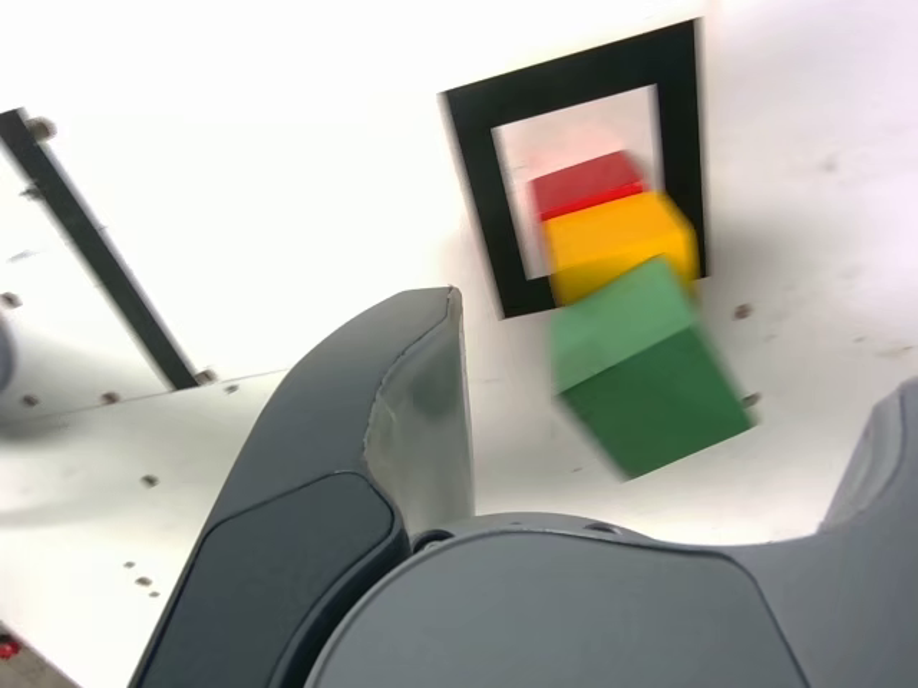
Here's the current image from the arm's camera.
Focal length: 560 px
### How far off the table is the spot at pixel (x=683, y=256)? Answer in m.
approx. 0.082 m

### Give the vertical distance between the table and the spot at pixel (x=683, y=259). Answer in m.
approx. 0.082 m

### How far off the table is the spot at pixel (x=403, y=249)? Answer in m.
approx. 0.000 m

